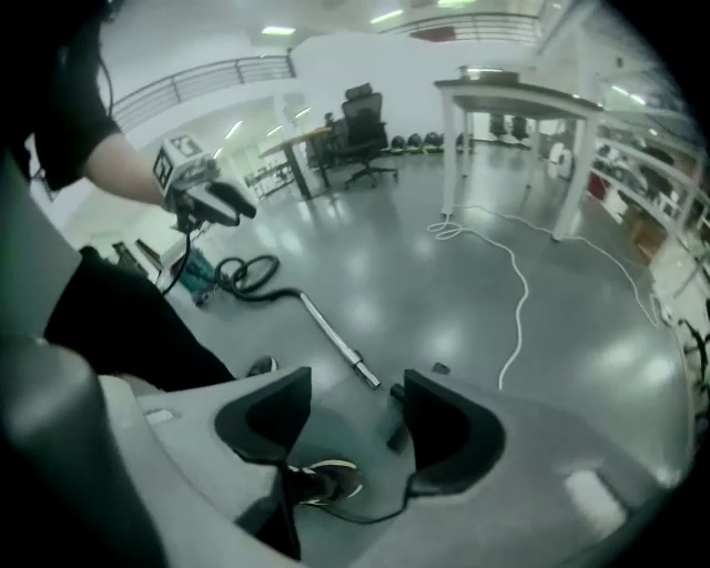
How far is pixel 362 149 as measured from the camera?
4.653 feet

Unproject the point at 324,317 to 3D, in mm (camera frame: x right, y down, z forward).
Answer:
(-126, 137, 667)

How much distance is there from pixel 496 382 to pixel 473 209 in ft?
3.392

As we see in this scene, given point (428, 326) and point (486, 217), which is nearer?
point (428, 326)

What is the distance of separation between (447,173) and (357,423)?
3.893 feet

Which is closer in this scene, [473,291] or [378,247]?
[473,291]

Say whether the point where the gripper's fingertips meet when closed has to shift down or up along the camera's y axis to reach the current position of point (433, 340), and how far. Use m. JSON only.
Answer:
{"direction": "down", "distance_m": 0.126}

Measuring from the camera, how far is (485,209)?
891 mm

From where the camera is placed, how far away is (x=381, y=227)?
1.021 metres

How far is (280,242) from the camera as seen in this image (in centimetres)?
130.6

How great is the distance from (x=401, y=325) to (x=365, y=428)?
0.340m

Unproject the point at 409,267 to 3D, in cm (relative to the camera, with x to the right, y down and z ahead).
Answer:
(24.3, -7.2, 72.9)

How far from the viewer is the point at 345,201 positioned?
5.019 ft

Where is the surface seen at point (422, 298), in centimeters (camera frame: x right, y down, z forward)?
(25.1, 5.6, 60.7)

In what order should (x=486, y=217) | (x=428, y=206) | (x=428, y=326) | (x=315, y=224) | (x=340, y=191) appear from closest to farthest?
1. (x=428, y=326)
2. (x=486, y=217)
3. (x=428, y=206)
4. (x=315, y=224)
5. (x=340, y=191)

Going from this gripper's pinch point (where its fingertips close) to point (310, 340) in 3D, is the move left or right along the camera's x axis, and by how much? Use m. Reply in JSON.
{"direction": "left", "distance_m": 0.169}

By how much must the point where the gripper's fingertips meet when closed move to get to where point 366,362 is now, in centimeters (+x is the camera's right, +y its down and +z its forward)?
(4.3, 19.9, 40.5)

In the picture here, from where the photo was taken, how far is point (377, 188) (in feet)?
5.169

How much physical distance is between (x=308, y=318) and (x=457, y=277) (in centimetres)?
64.1

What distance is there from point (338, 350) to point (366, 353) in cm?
10.1

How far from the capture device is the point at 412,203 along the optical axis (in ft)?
3.785

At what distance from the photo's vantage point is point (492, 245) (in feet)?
2.216

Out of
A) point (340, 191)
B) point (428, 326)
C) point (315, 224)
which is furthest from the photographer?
point (340, 191)

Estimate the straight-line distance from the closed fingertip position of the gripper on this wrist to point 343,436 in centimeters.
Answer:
46.4

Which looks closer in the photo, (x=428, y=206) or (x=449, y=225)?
(x=449, y=225)

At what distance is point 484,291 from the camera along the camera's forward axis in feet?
1.788

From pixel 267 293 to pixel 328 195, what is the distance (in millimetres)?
1460
